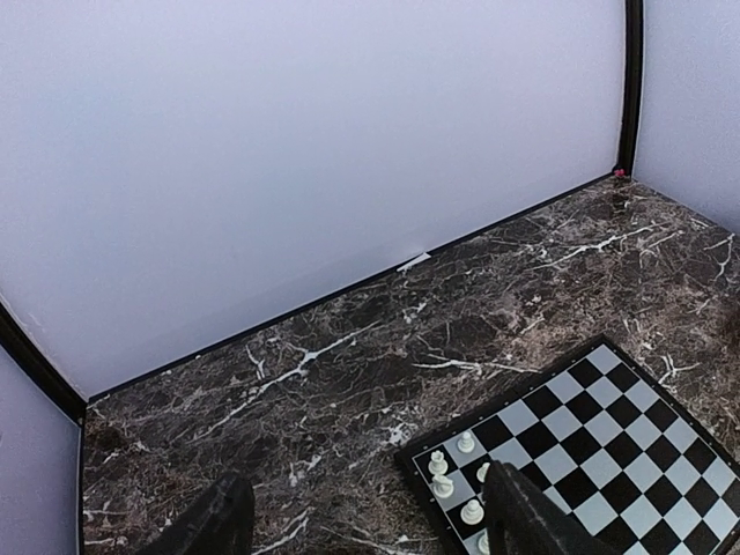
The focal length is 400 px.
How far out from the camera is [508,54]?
51.9 cm

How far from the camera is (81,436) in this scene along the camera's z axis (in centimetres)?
44.0

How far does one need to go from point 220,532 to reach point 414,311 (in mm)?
468

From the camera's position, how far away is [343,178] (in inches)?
20.67

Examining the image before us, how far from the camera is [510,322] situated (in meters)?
0.478

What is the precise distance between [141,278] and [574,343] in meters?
0.556

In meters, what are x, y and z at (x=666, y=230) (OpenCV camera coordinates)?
(0.537, -0.085, 0.549)

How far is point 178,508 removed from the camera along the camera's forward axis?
0.350 metres

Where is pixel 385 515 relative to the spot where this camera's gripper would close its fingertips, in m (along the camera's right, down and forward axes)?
(0.021, 0.164, 0.229)

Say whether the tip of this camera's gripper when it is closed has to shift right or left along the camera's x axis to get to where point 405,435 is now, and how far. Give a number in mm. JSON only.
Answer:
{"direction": "right", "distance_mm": 44}

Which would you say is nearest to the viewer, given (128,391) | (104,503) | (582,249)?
(104,503)

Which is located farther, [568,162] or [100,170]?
[568,162]

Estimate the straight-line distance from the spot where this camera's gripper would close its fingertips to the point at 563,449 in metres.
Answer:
0.312

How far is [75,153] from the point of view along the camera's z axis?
362 millimetres

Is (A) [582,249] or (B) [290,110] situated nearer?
(B) [290,110]

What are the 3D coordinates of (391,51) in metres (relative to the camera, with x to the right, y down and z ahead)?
(0.040, -0.295, 0.456)

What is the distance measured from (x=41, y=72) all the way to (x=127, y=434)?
0.458m

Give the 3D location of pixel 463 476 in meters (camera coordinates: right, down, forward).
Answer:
(0.093, 0.179, 0.321)

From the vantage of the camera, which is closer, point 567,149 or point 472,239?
point 472,239

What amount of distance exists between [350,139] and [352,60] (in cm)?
10.5

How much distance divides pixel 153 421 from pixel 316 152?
1.352ft

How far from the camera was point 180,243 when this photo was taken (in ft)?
1.558

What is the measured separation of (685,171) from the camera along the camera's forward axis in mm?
622

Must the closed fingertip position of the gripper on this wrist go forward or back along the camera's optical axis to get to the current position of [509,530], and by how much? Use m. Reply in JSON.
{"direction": "back", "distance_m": 0.019}

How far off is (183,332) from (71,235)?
216 mm

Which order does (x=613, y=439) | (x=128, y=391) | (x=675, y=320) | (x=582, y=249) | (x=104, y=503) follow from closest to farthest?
(x=613, y=439) < (x=104, y=503) < (x=675, y=320) < (x=128, y=391) < (x=582, y=249)

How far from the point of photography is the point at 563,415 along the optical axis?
34.3 cm
